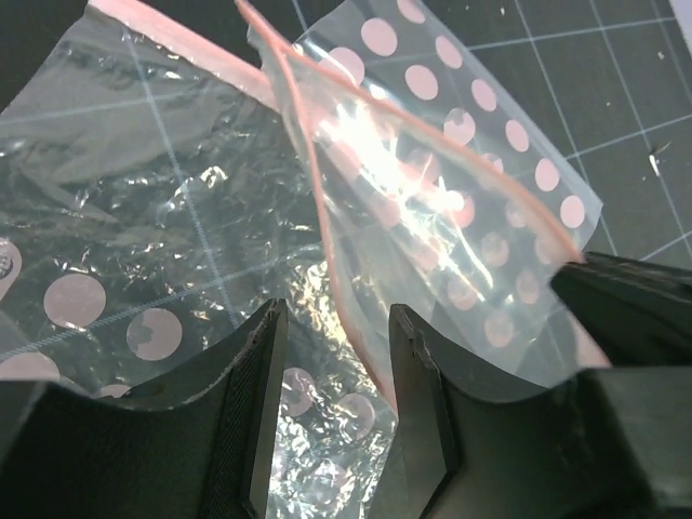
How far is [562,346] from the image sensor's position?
0.32 metres

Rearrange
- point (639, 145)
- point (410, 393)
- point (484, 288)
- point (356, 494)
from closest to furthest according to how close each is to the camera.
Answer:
1. point (410, 393)
2. point (356, 494)
3. point (484, 288)
4. point (639, 145)

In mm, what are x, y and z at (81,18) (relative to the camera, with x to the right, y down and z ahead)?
(-143, -131, 225)

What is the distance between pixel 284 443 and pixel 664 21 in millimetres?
567

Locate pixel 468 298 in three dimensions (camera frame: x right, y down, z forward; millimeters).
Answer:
(83, 25, 290)

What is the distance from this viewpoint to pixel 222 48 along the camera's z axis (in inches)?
10.01

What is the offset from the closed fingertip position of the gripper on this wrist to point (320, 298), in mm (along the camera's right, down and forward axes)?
(-12, 4, 103)

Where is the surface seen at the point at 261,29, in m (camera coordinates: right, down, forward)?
(-0.053, -0.144, 0.262)

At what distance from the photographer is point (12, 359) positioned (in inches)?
7.48

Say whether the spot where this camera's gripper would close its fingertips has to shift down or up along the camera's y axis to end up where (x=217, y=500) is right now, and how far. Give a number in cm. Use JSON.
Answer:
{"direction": "down", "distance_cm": 2.3}

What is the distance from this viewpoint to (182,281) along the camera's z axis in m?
0.22

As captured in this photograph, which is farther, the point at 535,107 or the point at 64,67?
the point at 535,107

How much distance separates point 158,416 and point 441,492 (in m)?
0.05

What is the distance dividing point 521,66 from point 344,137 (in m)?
0.19

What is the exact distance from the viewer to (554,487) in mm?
42

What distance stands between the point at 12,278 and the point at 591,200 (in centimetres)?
40.6

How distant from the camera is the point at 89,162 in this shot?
21.5cm

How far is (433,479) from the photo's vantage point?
3.13 inches

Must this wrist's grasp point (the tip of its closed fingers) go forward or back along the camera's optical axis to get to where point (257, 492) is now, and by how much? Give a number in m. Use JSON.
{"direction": "back", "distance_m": 0.050}

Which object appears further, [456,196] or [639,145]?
[639,145]

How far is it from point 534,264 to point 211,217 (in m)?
0.23

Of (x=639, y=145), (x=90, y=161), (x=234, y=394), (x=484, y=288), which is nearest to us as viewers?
(x=234, y=394)

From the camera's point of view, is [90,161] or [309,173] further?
[309,173]

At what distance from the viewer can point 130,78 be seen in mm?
230

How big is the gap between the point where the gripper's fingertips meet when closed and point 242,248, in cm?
10.8

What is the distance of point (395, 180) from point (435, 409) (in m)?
0.22

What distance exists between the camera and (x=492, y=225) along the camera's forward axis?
0.31m
